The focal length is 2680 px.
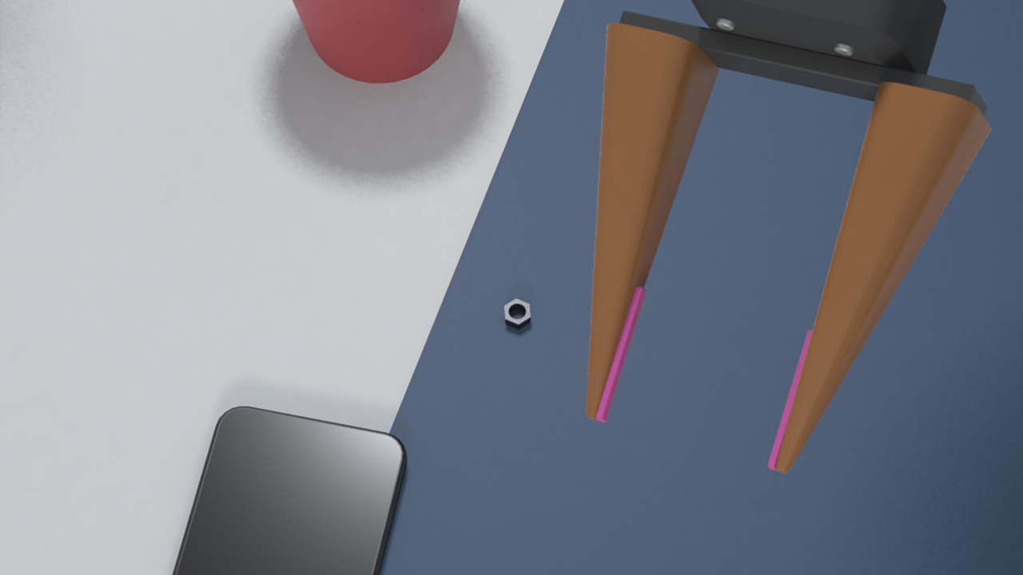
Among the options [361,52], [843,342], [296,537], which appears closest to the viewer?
[843,342]

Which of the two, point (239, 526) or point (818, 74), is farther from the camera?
point (239, 526)

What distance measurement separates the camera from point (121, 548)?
980mm

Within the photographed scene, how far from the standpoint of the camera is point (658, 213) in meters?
0.738

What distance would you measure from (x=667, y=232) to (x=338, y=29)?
14.9 centimetres

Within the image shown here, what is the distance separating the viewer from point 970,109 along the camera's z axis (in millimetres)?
703

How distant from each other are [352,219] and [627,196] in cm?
32.5

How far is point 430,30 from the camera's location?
104.3cm

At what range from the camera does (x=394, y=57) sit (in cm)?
105.1

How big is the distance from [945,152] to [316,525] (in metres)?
0.349

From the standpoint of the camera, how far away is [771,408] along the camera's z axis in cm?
100.2

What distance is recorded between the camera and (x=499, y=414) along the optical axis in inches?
39.47

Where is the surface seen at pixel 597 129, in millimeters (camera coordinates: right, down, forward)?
(34, -62, 1060)

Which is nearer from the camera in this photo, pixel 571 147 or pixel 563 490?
pixel 563 490

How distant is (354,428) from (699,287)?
14.5 cm

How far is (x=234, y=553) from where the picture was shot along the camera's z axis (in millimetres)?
968

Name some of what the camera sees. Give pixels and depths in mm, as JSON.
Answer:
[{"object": "nut", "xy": [517, 306], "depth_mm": 1020}]

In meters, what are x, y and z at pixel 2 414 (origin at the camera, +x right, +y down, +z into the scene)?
(-0.191, 0.048, 1.006)
